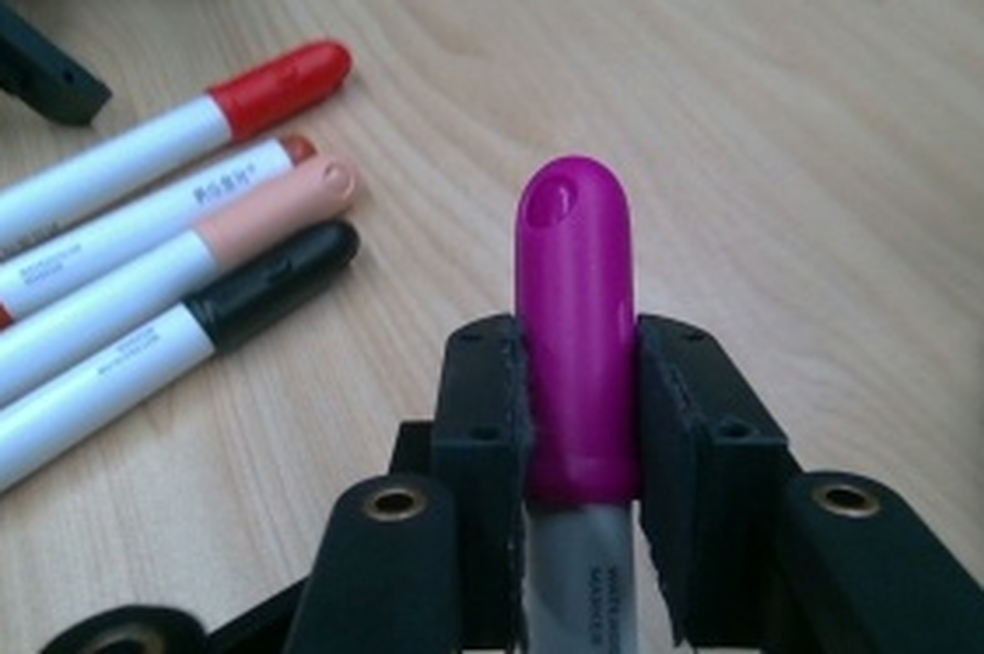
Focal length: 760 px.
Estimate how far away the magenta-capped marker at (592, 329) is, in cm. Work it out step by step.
Actual span ≈ 1.5 cm
Endpoints: (527, 331), (635, 329)
Span in the image = √((635 − 527)² + (331 − 329)²) = 108 px
Distance = focal length × actual span ÷ span in the image = 760 × 1.5 ÷ 108 = 10.6 cm
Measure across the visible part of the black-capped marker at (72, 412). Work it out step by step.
Actual span ≈ 1.4 cm
Endpoints: (53, 380), (85, 434)
Span in the image = √((85 − 53)² + (434 − 380)²) = 63 px
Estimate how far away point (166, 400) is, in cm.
18.3
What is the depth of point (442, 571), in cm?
6.0
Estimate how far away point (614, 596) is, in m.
0.09
